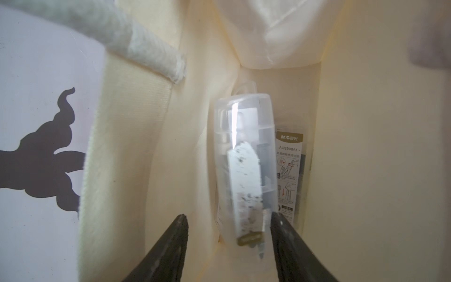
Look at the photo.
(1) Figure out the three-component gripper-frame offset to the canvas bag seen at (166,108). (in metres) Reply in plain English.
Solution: Move 0.033 metres left, 0.062 metres up and 0.021 metres forward.
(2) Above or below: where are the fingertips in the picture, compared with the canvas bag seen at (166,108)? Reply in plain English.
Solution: The fingertips appear below the canvas bag seen at (166,108) in the picture.
